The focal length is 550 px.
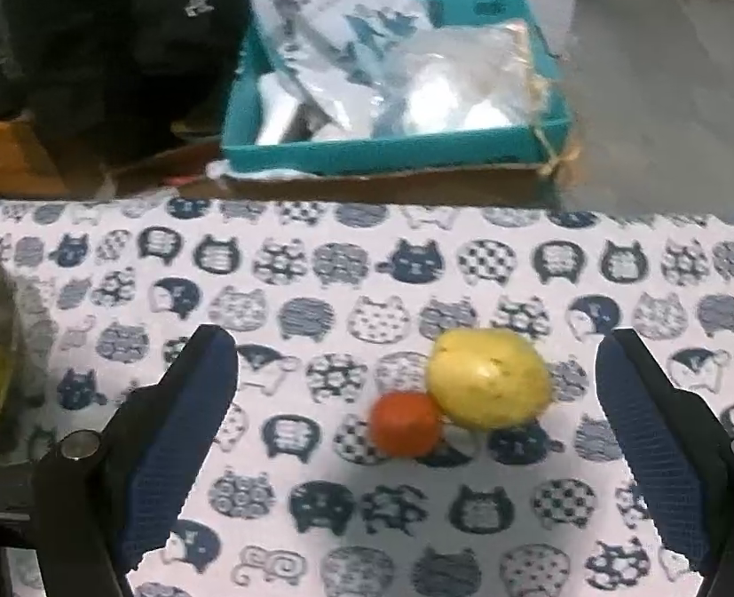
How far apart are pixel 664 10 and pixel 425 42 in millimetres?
1185

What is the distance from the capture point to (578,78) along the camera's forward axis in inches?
42.48

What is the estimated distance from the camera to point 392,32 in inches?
22.03

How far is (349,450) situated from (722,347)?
0.273 m

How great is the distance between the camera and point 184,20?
22.62 inches

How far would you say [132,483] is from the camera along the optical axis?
0.075 m

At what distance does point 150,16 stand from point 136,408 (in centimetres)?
65.9

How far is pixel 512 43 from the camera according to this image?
0.436m

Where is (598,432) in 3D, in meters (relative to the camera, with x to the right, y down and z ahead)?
(0.149, 0.094, 0.334)

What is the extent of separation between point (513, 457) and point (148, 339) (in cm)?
26.4

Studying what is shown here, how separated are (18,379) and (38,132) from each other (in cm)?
61.9

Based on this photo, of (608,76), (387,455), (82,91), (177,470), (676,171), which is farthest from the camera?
(608,76)

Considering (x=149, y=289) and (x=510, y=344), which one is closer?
(x=510, y=344)

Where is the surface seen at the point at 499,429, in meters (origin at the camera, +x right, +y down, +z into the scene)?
(0.084, 0.088, 0.347)

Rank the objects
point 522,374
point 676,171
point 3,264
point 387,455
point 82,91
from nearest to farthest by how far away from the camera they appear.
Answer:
1. point 522,374
2. point 387,455
3. point 3,264
4. point 82,91
5. point 676,171

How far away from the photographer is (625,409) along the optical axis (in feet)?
0.324

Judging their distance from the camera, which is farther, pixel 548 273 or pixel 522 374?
pixel 548 273

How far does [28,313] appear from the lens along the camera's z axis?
422 millimetres

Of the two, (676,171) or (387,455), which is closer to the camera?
(387,455)

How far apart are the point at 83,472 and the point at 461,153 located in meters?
0.486

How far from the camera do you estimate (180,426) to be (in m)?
0.093

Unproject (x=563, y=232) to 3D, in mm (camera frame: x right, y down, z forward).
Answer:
(145, -46, 387)

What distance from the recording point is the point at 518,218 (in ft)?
1.302
